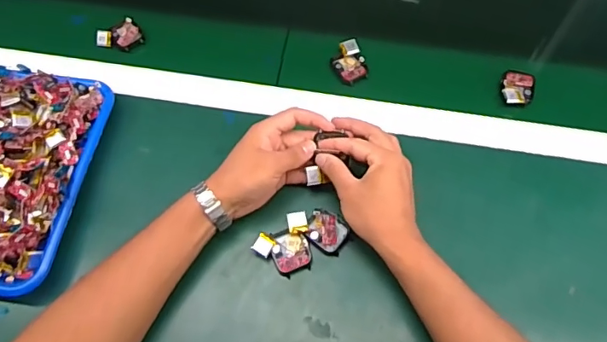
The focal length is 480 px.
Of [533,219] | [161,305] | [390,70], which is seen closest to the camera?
[161,305]

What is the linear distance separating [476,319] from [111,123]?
42.5 centimetres

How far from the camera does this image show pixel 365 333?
46.1 cm

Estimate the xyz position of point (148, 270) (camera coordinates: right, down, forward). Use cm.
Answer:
(-14.0, 9.0, 43.8)

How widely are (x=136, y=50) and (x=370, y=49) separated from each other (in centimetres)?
29.5

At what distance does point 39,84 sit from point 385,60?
402mm

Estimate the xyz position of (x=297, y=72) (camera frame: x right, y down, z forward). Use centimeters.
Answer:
(-0.7, -12.3, 59.1)

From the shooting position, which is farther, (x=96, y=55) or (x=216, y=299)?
(x=96, y=55)

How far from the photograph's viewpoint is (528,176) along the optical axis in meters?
0.517

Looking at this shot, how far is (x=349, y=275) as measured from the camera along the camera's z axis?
481 mm

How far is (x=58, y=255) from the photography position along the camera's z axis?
491 mm

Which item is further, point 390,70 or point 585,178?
point 390,70

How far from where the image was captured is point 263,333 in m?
0.465

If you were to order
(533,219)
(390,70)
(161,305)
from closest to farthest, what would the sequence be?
1. (161,305)
2. (533,219)
3. (390,70)

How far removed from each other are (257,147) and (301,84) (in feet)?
0.507

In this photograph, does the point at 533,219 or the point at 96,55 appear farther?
the point at 96,55

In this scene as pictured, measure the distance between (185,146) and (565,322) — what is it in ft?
1.433

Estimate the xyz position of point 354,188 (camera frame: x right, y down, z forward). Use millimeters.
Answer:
(47, 16, 444)

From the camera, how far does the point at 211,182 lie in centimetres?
46.2

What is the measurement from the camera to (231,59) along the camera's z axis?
605mm

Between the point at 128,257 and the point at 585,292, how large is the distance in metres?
0.434

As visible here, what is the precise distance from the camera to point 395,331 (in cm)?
45.9

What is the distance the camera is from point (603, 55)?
88.8 centimetres
